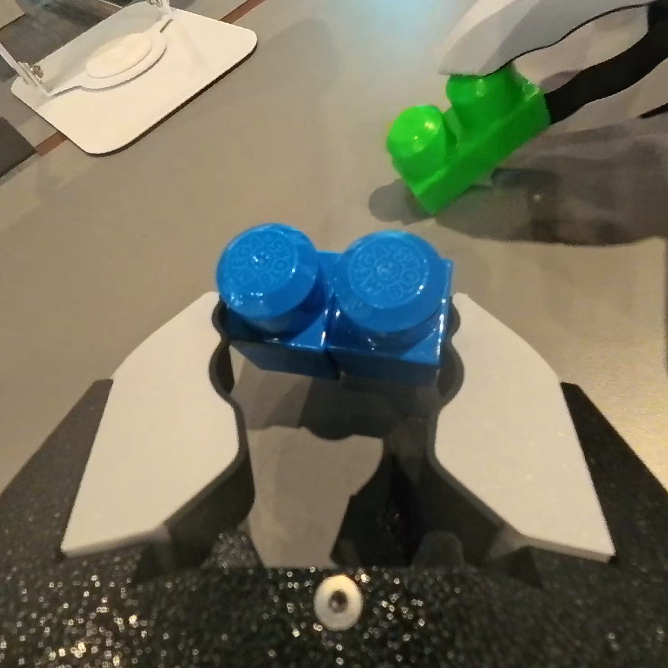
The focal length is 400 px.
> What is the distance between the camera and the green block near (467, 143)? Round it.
7 in
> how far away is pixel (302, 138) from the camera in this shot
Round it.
10 in
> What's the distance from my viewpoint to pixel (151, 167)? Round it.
11 in
